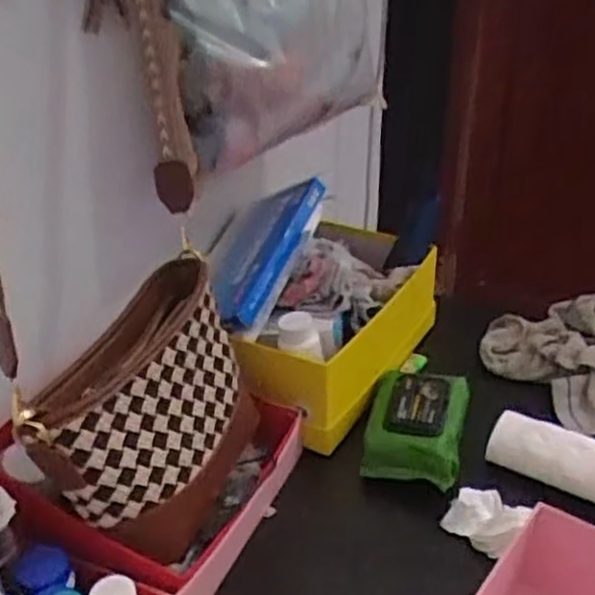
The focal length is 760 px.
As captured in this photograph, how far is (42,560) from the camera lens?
60.1 cm

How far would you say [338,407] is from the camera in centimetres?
79.7

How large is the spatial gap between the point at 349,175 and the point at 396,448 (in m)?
0.473

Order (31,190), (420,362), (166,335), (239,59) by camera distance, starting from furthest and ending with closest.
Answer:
(420,362) → (31,190) → (239,59) → (166,335)

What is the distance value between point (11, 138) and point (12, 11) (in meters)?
0.138

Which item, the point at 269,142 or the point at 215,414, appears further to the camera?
the point at 269,142

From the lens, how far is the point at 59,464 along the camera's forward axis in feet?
1.867

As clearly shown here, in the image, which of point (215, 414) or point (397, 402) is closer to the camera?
point (215, 414)

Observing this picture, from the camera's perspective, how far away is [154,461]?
0.616 meters

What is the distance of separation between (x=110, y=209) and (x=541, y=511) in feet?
1.716

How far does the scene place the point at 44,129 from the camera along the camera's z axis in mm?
753

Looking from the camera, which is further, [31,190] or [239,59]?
[31,190]

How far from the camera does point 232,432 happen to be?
0.716 meters

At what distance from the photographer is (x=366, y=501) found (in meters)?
0.802

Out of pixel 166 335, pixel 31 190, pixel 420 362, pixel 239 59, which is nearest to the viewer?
pixel 166 335

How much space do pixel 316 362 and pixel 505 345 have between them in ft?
0.979

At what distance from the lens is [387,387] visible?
32.56 inches

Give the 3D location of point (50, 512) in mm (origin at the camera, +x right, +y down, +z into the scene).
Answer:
(-206, 180, 634)

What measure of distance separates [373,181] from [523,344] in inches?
15.18

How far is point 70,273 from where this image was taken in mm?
836

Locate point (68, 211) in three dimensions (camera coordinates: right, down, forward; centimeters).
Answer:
(-24.4, -9.1, 81.0)

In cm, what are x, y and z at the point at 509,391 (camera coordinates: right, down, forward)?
(25.1, 11.1, 90.0)

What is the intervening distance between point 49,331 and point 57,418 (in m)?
0.302
